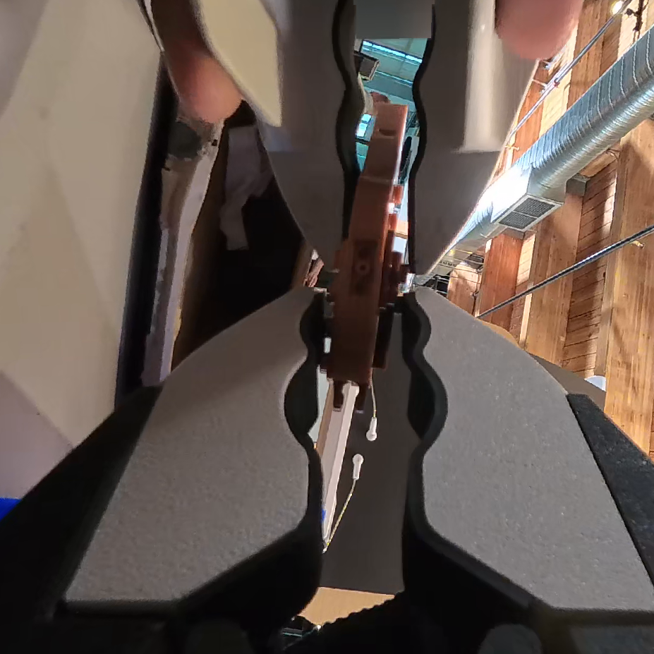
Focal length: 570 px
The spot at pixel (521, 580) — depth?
around 65 millimeters
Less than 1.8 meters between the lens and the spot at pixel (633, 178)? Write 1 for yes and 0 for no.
0
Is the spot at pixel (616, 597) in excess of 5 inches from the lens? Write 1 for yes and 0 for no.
0
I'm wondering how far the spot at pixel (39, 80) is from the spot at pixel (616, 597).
around 168 millimeters
